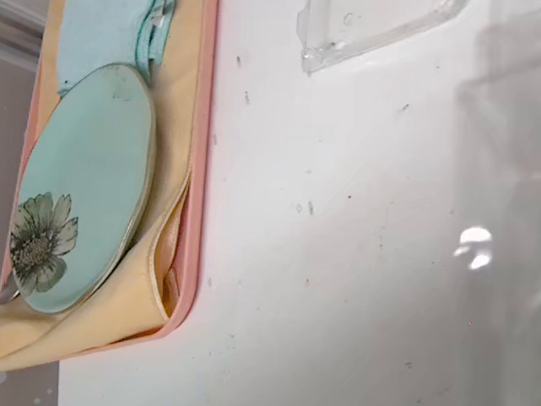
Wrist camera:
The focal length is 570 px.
Operator: Give me the difference in range between the spot at (x=51, y=254) and the spot at (x=311, y=87), the first being farther. [meters] Digits only.
Robot: 0.174
Operator: From the camera, how far is the spot at (x=293, y=56) in meters? Digits only.
Robot: 0.430
Operator: Which one's nearer, the spot at (x=14, y=327) or the spot at (x=488, y=113)?
Robot: spot at (x=488, y=113)
Operator: Estimate, in the real 3D scene, the distance from the spot at (x=488, y=113) to the spot at (x=293, y=56). [meters] Digits only.
Robot: 0.176
Operator: Which of the spot at (x=408, y=349) or the spot at (x=306, y=291) is the shorter distance from the camera?
Robot: spot at (x=408, y=349)
